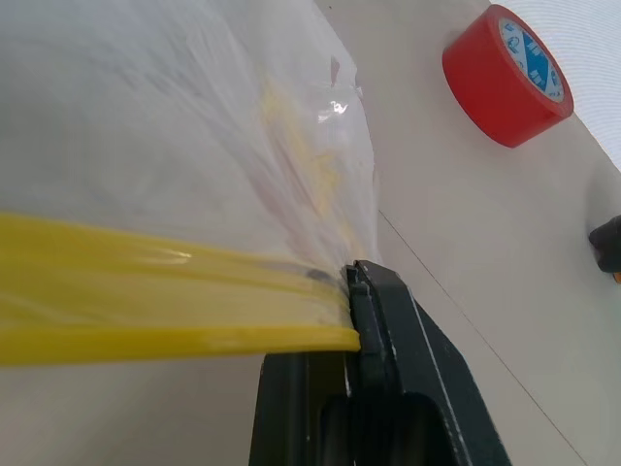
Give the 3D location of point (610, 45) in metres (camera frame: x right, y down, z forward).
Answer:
(0.365, -0.224, 0.451)

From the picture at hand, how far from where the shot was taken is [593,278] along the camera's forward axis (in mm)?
310

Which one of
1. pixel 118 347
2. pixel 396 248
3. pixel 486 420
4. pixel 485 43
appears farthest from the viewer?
pixel 485 43

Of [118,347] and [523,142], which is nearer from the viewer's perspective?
[118,347]

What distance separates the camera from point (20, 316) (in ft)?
0.259

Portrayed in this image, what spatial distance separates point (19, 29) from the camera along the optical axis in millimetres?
117

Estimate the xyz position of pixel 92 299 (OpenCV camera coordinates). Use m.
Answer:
(-0.050, 0.016, 0.088)

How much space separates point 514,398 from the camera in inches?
7.85

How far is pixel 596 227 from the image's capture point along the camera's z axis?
35.5 cm

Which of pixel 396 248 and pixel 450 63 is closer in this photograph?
pixel 396 248

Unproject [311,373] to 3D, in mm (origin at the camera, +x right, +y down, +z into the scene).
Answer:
(1, 23, 63)

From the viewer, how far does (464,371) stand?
6.2 cm

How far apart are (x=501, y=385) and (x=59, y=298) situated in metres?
0.204

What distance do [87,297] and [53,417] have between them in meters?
0.038

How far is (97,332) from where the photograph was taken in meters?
0.078

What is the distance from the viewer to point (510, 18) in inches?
12.19

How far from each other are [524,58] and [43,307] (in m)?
0.364

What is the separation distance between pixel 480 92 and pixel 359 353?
29.0 cm

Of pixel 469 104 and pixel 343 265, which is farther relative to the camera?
pixel 469 104

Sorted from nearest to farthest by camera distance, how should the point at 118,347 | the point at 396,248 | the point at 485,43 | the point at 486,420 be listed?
the point at 486,420
the point at 118,347
the point at 396,248
the point at 485,43

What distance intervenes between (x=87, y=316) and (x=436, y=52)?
0.326 m

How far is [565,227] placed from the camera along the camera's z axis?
1.047 ft
